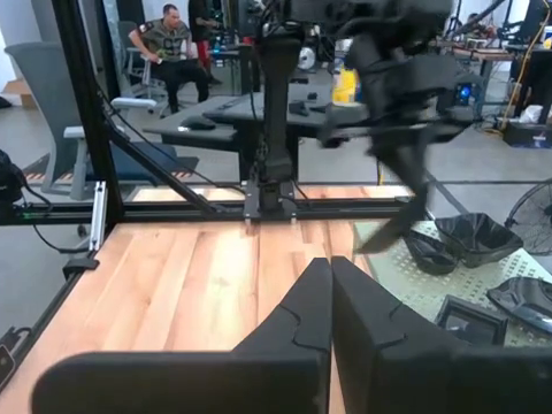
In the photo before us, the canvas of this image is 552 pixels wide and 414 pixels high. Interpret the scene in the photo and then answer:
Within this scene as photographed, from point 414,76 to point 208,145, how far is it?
37.57 inches

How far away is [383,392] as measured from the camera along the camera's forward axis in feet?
0.196

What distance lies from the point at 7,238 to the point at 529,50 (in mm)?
4699

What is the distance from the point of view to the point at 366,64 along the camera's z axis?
416 mm

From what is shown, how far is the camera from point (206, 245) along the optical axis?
77.6 centimetres

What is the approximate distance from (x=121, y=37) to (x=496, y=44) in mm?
4715

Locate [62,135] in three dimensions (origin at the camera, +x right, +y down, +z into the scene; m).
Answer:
(-0.923, -0.312, 1.663)

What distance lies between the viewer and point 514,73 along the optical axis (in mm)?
4018

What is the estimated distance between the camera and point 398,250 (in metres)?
0.504

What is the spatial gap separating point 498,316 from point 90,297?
0.606m

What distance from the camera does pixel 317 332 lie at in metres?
0.063

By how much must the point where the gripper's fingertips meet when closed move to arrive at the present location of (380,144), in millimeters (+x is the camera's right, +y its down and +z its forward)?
(98, -88, 295)

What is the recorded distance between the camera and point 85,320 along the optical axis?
1.947 ft

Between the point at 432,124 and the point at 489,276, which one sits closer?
the point at 432,124

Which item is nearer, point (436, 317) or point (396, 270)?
point (436, 317)

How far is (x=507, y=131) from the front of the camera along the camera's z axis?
12.179ft

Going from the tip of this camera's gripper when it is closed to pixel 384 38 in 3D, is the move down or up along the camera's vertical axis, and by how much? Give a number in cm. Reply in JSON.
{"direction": "up", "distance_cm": 20.5}

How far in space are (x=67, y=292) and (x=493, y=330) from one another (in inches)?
25.26

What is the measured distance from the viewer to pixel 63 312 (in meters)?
0.609

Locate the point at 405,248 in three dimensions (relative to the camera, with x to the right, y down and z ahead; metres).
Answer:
(0.179, 0.058, 0.506)

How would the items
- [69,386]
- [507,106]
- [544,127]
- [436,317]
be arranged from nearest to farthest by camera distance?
1. [69,386]
2. [436,317]
3. [544,127]
4. [507,106]

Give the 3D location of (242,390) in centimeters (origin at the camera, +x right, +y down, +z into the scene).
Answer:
(-0.3, 1.8, 3.6)

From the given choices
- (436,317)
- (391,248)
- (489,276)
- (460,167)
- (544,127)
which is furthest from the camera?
(544,127)

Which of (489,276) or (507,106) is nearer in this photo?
(489,276)

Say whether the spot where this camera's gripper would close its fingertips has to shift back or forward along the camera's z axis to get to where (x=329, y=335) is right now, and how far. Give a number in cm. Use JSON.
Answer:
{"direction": "back", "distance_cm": 4.5}

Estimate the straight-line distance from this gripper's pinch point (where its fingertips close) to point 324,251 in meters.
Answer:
0.661

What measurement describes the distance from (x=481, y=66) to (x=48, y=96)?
194.91 inches
